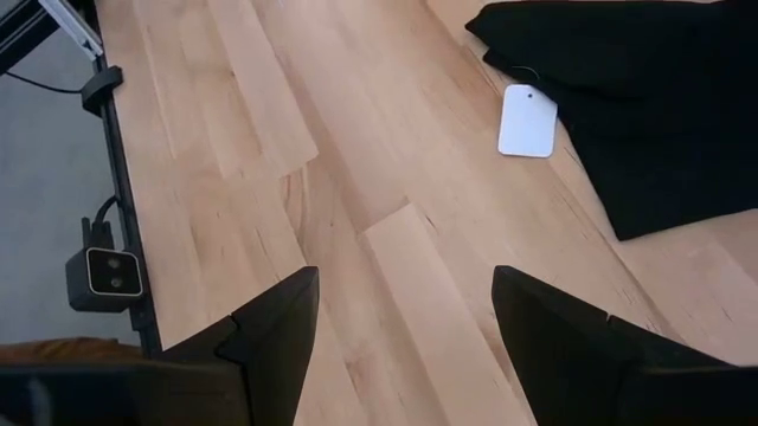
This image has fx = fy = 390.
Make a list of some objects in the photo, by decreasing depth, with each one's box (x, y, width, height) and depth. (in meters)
black camera: [66, 198, 77, 114], 0.310 m
white paper tag: [499, 84, 58, 73], 0.266 m
black folded cloth: [467, 0, 291, 240], 0.239 m

